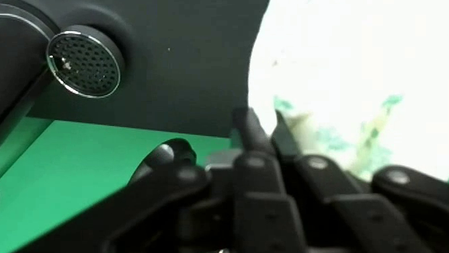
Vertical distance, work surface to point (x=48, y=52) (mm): 32
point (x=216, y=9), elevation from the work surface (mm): 0
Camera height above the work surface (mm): 424
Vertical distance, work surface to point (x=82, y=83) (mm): 33
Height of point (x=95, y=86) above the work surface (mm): 34
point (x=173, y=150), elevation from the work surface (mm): 183
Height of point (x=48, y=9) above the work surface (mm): 0
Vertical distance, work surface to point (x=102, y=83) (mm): 34
